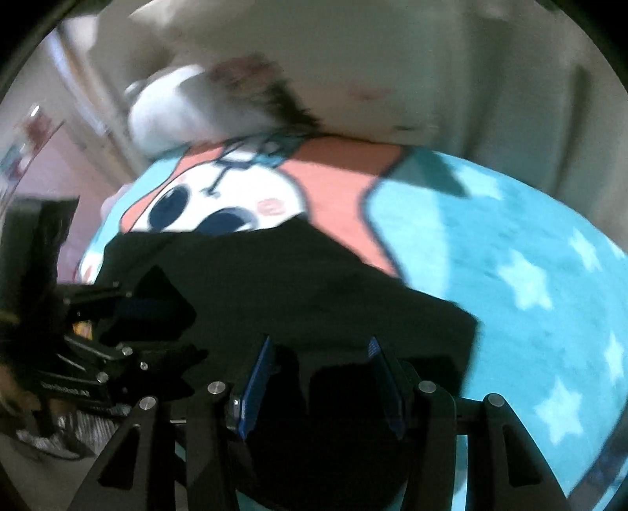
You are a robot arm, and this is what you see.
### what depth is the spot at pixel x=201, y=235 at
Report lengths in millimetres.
228 millimetres

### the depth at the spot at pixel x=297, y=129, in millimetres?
282 millimetres

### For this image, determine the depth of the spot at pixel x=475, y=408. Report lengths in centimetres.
5.9 centimetres

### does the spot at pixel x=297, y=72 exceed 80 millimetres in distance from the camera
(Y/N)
Y

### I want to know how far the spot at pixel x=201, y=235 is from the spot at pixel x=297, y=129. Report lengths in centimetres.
18.7 centimetres

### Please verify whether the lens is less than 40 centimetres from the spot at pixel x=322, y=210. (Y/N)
Y

